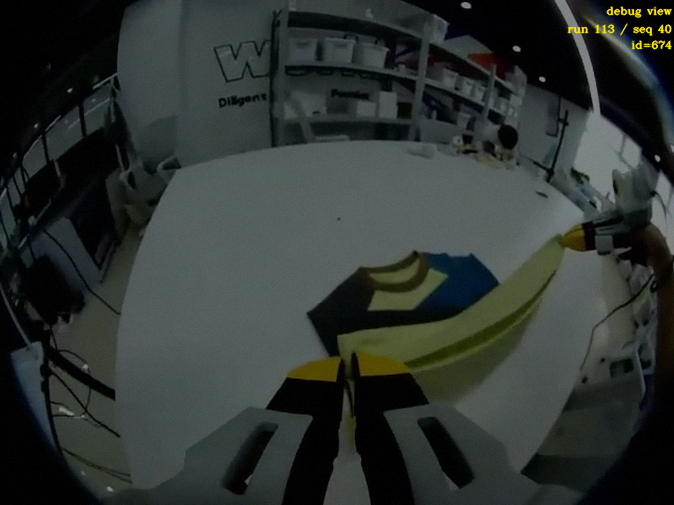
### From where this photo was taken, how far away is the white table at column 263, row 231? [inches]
17.0

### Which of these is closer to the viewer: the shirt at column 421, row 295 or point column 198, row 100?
shirt at column 421, row 295

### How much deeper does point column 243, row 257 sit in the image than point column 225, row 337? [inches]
4.5

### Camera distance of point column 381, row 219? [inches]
19.3

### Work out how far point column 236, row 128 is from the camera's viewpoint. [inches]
77.3

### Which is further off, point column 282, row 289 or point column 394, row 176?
point column 394, row 176

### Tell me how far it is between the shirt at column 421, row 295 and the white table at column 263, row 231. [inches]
12.6

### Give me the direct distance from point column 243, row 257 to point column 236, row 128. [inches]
90.0

